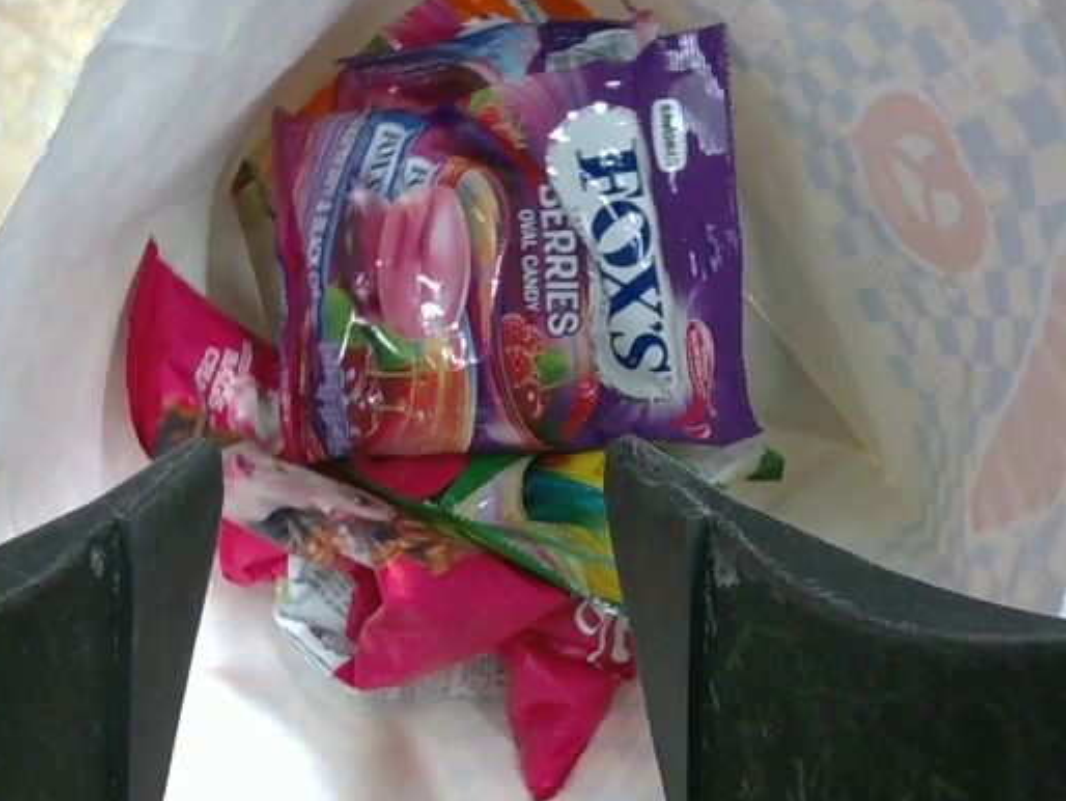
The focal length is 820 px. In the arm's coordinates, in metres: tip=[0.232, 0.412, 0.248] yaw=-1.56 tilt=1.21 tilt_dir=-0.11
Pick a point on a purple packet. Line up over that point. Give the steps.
Purple packet: at (430, 75)
Where the gripper would land: (313, 513)
Error right in the picture ~ 0.036 m
Error up in the picture ~ 0.156 m
Picture right, in the arm's axes = (cos(yaw), sin(yaw)) = (cos(-1.56), sin(-1.56)) = (0.011, -1.000)
Picture up, in the arm's axes = (-sin(yaw), cos(yaw)) = (1.000, 0.011)
Move = error right * picture right + error up * picture up = 0.036 * (0.011, -1.000) + 0.156 * (1.000, 0.011) = (0.156, -0.034) m
Target = tip + move = (0.232, 0.412) + (0.156, -0.034) = (0.388, 0.378) m
Length of the move = sqrt(0.156**2 + (-0.034)**2) = 0.160 m
Lined up to begin with (within 0.02 m)? 0.160 >= 0.02, so no
